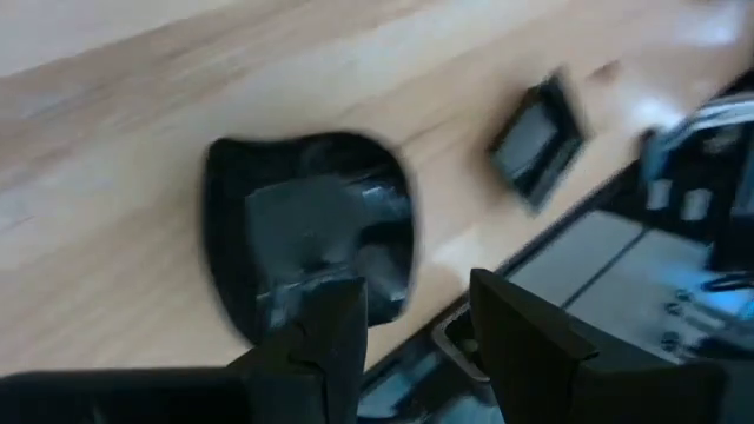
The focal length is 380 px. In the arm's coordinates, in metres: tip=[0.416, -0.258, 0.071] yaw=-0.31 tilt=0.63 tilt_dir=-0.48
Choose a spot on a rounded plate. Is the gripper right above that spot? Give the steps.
Rounded plate: pixel (313, 236)
Spot straight below the gripper: (343, 229)
Gap right in the picture ≈ -0.011 m
Gap up in the picture ≈ 0.001 m
Picture right, in the arm's axes = (cos(yaw), sin(yaw)) = (cos(-0.31), sin(-0.31)) = (0.952, -0.305)
Picture up, in the arm's axes = (-sin(yaw), cos(yaw)) = (0.305, 0.952)
Move = gap right × picture right + gap up × picture up = -0.011 × (0.952, -0.305) + 0.001 × (0.305, 0.952) = (-0.010, 0.004) m
Goal = tip + move = (0.416, -0.258) + (-0.010, 0.004) = (0.406, -0.254) m
Length of the move = √((-0.010)² + 0.004²) = 0.011 m
Lined up (within 0.02 m)? 0.011 < 0.02, so yes
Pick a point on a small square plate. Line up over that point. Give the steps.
Small square plate: pixel (536, 140)
Spot straight below the gripper: (343, 229)
Gap right in the picture ≈ 0.131 m
Gap up in the picture ≈ 0.010 m
Picture right, in the arm's axes = (cos(yaw), sin(yaw)) = (cos(-0.31), sin(-0.31)) = (0.952, -0.305)
Picture up, in the arm's axes = (-sin(yaw), cos(yaw)) = (0.305, 0.952)
Move = gap right × picture right + gap up × picture up = 0.131 × (0.952, -0.305) + 0.010 × (0.305, 0.952) = (0.128, -0.030) m
Goal = tip + move = (0.416, -0.258) + (0.128, -0.030) = (0.544, -0.288) m
Length of the move = √(0.128² + (-0.030)²) = 0.131 m
Lined up to begin with (within 0.02 m)? 0.131 ≥ 0.02, so no
